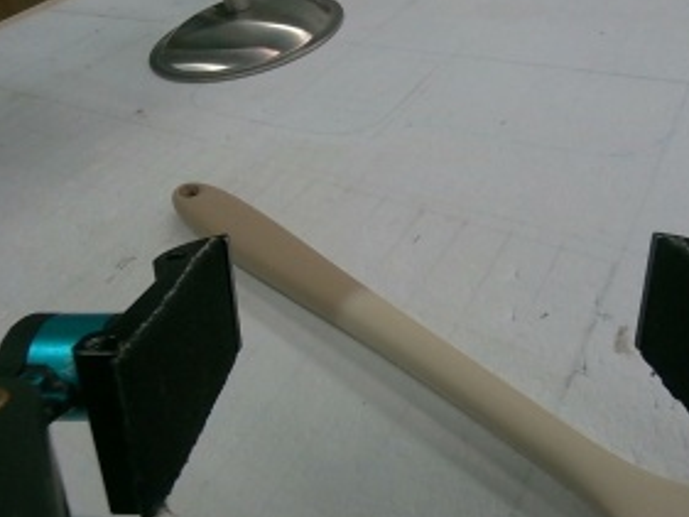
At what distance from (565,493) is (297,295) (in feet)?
0.34

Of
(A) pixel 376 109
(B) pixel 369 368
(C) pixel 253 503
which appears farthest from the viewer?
(A) pixel 376 109

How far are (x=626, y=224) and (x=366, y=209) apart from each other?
104 mm

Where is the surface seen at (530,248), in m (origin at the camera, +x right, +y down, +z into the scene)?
(0.070, -0.004, 0.196)

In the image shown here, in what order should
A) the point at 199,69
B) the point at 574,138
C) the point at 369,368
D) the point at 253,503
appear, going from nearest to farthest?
the point at 253,503, the point at 369,368, the point at 574,138, the point at 199,69

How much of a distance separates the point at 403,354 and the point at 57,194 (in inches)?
8.71

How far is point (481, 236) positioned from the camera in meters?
0.21

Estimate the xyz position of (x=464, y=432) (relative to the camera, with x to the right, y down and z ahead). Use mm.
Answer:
(35, 50, 153)

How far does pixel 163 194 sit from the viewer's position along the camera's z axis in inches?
10.66

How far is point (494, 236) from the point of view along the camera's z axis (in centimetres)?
20.4

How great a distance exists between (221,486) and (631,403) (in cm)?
12.1

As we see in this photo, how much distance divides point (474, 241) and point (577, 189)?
0.05m

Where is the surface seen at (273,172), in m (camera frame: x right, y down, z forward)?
(-0.034, -0.042, 0.265)

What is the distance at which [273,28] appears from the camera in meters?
0.38

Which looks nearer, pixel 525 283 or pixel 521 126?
pixel 525 283

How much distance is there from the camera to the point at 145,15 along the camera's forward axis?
1.560ft

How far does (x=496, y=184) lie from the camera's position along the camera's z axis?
0.736ft

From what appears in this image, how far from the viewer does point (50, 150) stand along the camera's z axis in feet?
1.08

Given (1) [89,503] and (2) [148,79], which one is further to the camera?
(2) [148,79]

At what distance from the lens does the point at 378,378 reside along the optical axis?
0.17 metres

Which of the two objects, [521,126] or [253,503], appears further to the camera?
[521,126]

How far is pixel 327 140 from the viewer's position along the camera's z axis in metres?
0.28

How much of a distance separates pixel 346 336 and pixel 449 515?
0.221 feet
